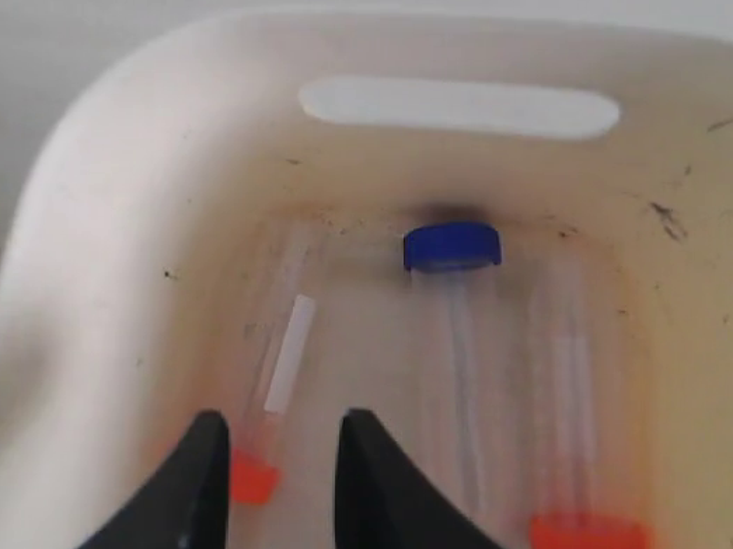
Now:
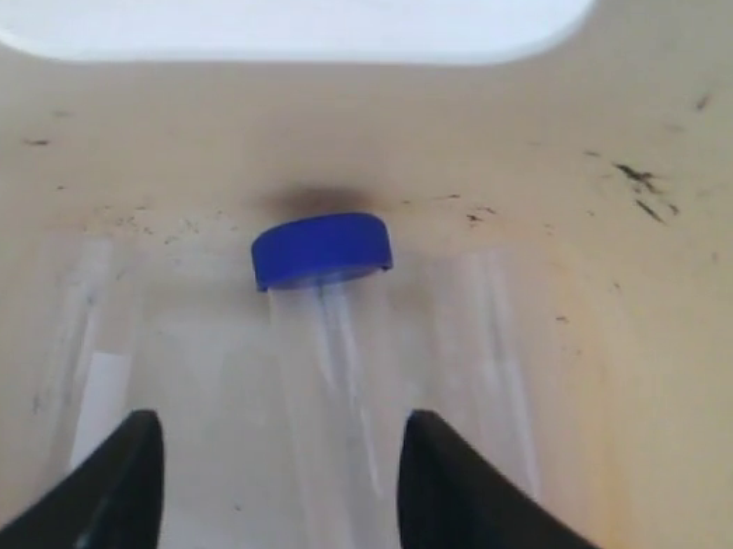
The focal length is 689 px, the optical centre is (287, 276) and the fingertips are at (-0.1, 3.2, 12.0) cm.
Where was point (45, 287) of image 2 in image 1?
[261, 255]
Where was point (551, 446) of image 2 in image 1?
[604, 403]
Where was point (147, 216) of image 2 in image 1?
[332, 213]
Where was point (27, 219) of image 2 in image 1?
[260, 207]
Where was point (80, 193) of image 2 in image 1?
[296, 193]
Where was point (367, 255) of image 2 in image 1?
[484, 254]
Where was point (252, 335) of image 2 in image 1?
[399, 302]
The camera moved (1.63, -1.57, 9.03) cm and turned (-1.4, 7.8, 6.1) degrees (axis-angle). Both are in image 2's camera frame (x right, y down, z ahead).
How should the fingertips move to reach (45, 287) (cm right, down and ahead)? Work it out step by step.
In image 1: (261, 255)
Lens distortion: small
Without the rotation = (261, 255) rotated by (1.4, -7.8, -6.1) degrees = (163, 246)
Parallax in x = 163 - 45 = 118 px
Pixels from centre = 163 - 287 = -124 px
Depth = (focal length * move right - pixels from centre * move ahead) / parallax = (689 * 1.63 - (-124) * 9.03) / 118 = (1123.07 - (-1119.72)) / 118 = 2242.79 / 118 = 19.0 cm
Right of the camera = (x - centre x) * depth / focal length = (45 - 287) * 19.0 / 689 = -6.7 cm
Down from the camera = (y - centre y) * depth / focal length = (287 - 276) * 19.0 / 689 = 0.3 cm
Offset = (right, down, depth) - fingertips = (-6.7, 0.3, 19.0) - (-0.1, 3.2, 12.0) = (-6.6, -2.9, 7.0) cm
Between the fingers? no
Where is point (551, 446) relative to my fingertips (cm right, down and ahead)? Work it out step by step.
In image 1: (604, 403)
Lens distortion: small
Without the rotation = (604, 403) rotated by (1.4, -7.8, -6.1) degrees = (506, 352)
Parallax in y = 352 - 446 = -94 px
Pixels from centre = 352 - 276 = 76 px
Depth = (focal length * move down - pixels from centre * move ahead) / parallax = (689 * (-1.57) - 76 * 9.03) / (-94) = (-1081.73 - 686.28) / (-94) = -1768.01 / (-94) = 18.8 cm
Right of the camera = (x - centre x) * depth / focal length = (551 - 287) * 18.8 / 689 = 7.2 cm
Down from the camera = (y - centre y) * depth / focal length = (446 - 276) * 18.8 / 689 = 4.6 cm
Offset = (right, down, depth) - fingertips = (7.2, 4.6, 18.8) - (-0.1, 3.2, 12.0) = (7.3, 1.4, 6.8) cm
Between the fingers? no
